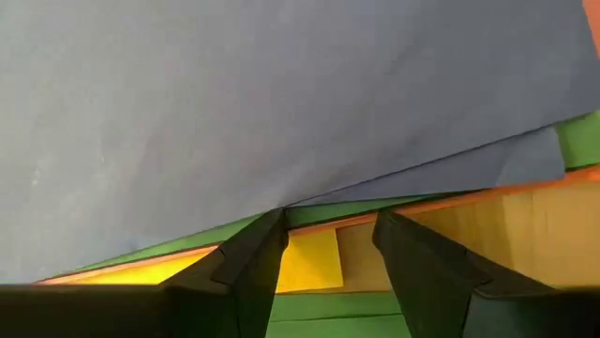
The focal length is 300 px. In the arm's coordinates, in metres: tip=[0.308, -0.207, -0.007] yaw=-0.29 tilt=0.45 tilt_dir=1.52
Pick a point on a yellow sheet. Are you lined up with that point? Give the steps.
Yellow sheet: pixel (311, 268)
Where the gripper would land: (330, 224)
Error right in the image ≈ -0.007 m
Error up in the image ≈ -0.017 m
Image right, in the arm's axes = (cos(yaw), sin(yaw)) = (cos(-0.29), sin(-0.29)) = (0.958, -0.286)
Image up, in the arm's axes = (-sin(yaw), cos(yaw)) = (0.286, 0.958)
Move = error right × image right + error up × image up = -0.007 × (0.958, -0.286) + (-0.017) × (0.286, 0.958) = (-0.012, -0.014) m
Target = tip + move = (0.308, -0.207) + (-0.012, -0.014) = (0.296, -0.221) m
Length of the move = √((-0.012)² + (-0.014)²) = 0.018 m
Lined up (within 0.02 m)? 0.018 < 0.02, so yes
